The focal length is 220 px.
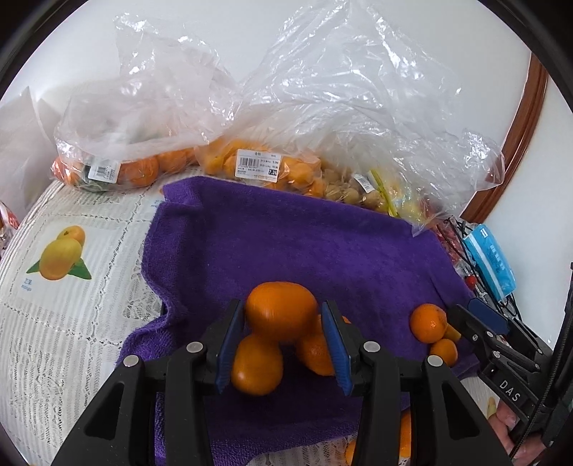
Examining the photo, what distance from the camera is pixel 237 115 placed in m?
0.15

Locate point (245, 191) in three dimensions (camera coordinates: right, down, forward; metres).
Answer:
(-0.035, -0.054, 0.202)

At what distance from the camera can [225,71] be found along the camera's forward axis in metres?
0.12

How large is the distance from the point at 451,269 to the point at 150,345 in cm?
33.0

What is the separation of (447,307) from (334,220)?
0.19 metres

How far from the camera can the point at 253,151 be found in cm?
25.0

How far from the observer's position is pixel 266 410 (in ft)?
0.36

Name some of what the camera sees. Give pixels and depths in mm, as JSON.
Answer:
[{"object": "purple towel", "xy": [287, 233], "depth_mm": 223}, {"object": "orange", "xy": [281, 316], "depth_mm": 98}]

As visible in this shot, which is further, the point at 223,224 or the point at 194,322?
the point at 223,224

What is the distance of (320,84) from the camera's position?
110 mm

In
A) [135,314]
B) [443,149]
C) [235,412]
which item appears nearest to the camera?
[235,412]

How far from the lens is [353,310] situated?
183 mm

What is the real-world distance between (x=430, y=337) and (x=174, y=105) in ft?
0.99

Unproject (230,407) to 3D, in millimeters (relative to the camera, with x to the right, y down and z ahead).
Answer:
(-31, 95, 105)

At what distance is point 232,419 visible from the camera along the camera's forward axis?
98mm

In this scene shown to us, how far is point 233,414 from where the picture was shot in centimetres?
10.2

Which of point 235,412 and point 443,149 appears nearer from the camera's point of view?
point 235,412

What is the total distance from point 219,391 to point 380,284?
20.0 cm
